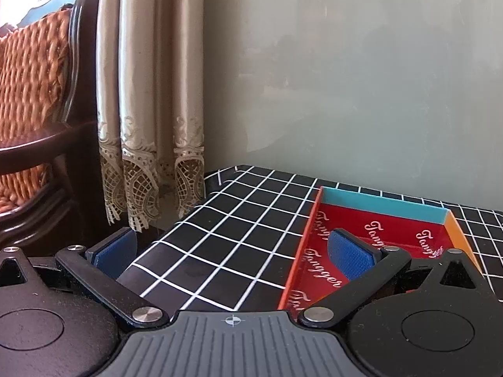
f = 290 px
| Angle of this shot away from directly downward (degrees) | 64 deg |
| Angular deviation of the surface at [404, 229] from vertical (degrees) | 3 deg |
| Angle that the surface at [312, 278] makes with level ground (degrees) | 0 deg |
